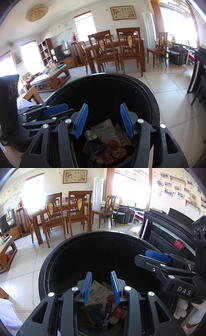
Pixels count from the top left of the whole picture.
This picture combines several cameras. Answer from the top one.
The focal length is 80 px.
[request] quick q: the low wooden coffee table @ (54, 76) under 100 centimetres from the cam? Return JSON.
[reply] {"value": false}
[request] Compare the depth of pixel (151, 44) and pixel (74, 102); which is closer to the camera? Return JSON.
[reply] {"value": "pixel (74, 102)"}
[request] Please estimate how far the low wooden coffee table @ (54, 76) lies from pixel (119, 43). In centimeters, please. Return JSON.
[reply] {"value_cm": 165.0}
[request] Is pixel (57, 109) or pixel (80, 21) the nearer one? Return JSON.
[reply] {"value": "pixel (57, 109)"}
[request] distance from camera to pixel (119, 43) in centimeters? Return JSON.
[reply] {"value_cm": 123.9}
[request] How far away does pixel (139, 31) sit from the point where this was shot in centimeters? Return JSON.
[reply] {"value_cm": 103.2}
